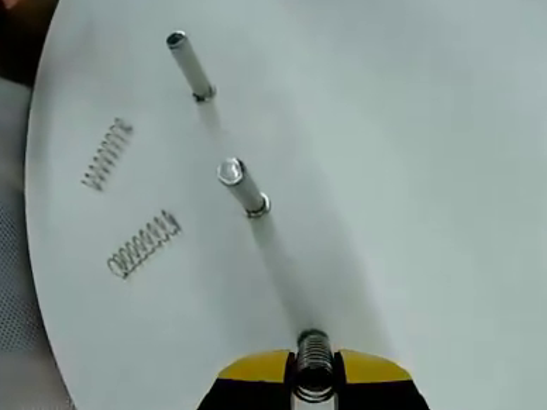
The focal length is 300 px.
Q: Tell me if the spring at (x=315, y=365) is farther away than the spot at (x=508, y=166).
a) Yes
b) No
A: b)
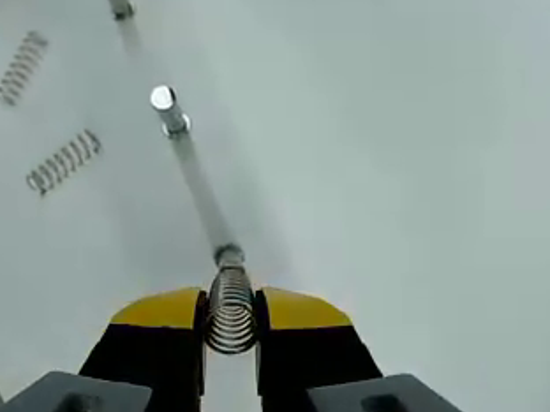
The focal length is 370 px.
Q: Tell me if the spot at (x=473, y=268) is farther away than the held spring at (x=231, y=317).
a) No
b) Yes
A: b)
